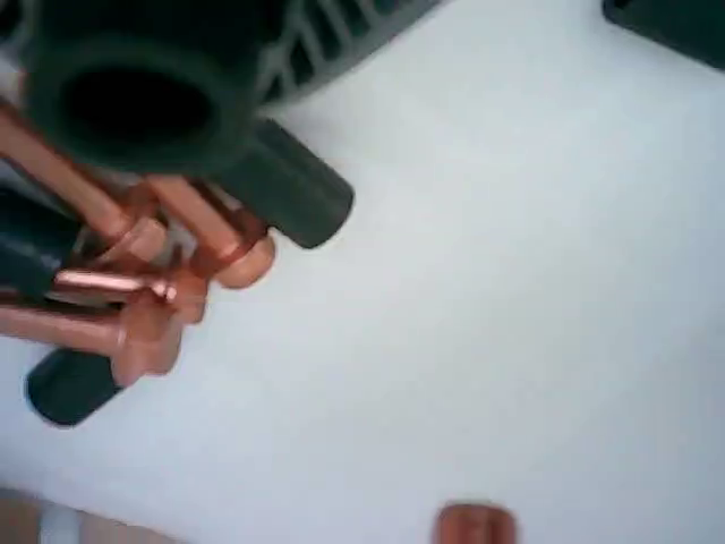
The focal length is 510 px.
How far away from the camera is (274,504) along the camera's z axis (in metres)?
0.177

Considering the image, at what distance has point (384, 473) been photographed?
7.01 inches

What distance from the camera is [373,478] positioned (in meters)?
0.178

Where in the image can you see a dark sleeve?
(120, 109)

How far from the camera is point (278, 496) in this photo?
0.177 meters
